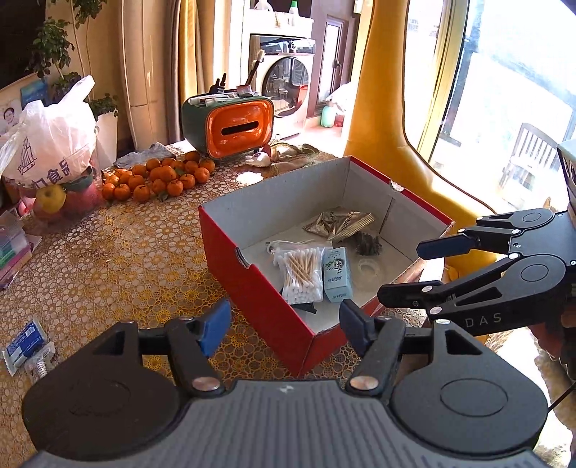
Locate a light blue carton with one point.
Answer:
(337, 274)

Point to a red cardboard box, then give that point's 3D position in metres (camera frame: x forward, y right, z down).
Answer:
(252, 288), at (0.264, -0.032, 0.048)

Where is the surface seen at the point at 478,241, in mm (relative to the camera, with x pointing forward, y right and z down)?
(186, 164, 2)

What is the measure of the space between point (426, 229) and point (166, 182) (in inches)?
18.95

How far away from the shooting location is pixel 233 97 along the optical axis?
1.880 ft

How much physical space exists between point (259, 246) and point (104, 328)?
264mm

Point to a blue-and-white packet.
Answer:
[27,340]

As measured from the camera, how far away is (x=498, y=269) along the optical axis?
12.4 cm

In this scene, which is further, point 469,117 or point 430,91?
point 469,117

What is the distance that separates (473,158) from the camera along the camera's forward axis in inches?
71.68

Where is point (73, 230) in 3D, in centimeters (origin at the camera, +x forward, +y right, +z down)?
(41.1, -41.8, -1.8)

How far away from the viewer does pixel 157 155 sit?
615mm

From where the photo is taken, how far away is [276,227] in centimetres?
42.9

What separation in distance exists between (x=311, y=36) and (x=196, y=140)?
186.7 cm

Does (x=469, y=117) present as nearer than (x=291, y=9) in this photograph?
No

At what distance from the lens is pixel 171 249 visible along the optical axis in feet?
1.316

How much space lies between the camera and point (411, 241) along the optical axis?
40.4cm

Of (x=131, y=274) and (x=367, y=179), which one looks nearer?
(x=131, y=274)

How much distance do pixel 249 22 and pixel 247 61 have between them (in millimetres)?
265

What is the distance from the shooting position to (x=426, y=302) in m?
0.152
